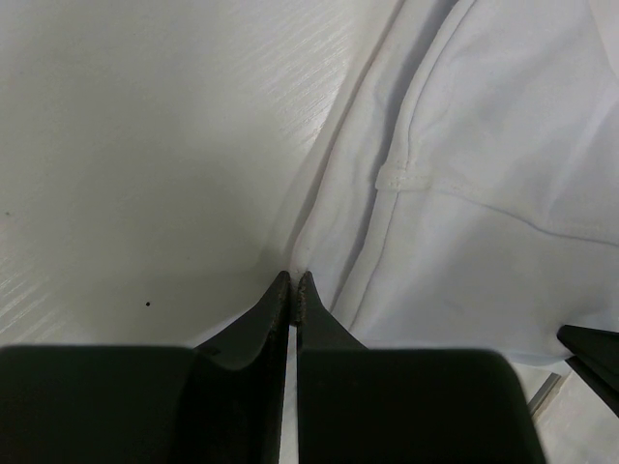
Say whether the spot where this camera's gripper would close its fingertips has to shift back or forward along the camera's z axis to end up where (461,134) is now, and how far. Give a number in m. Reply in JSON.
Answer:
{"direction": "forward", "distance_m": 0.027}

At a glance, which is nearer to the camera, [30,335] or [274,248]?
[30,335]

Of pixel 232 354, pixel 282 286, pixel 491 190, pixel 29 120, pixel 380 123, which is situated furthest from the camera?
pixel 491 190

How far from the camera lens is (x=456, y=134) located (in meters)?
0.17

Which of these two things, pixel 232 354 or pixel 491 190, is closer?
pixel 232 354

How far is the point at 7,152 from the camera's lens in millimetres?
94

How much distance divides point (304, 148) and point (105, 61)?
0.07m

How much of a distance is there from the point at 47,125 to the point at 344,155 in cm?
9.5

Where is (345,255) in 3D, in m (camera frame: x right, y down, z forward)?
(0.015, 0.009, 0.163)

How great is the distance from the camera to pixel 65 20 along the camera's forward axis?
92 mm

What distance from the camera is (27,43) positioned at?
90 mm

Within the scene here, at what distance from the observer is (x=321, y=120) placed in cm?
13.6

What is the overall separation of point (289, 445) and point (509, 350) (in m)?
0.19

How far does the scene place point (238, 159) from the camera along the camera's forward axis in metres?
0.12

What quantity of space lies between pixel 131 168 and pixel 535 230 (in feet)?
0.71

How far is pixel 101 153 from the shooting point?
105 millimetres

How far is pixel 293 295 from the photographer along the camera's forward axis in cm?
11.6

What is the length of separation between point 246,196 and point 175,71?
44 millimetres

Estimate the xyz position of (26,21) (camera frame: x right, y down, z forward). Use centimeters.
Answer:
(-6.7, -5.1, 8.9)

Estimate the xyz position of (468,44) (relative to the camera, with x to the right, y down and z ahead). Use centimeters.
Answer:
(6.8, -8.2, 16.1)

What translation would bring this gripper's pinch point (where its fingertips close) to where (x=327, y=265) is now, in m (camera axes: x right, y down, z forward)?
(0.013, -0.004, 0.009)

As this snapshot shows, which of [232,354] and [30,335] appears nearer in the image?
[232,354]

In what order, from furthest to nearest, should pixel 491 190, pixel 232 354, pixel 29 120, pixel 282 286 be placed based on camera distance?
pixel 491 190
pixel 282 286
pixel 29 120
pixel 232 354

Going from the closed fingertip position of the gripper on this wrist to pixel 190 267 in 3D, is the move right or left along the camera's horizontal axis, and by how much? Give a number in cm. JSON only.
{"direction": "left", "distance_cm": 3.4}

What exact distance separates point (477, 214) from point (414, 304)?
0.06 m

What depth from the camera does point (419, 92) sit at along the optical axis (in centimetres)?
15.5

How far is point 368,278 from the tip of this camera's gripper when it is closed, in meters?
0.04
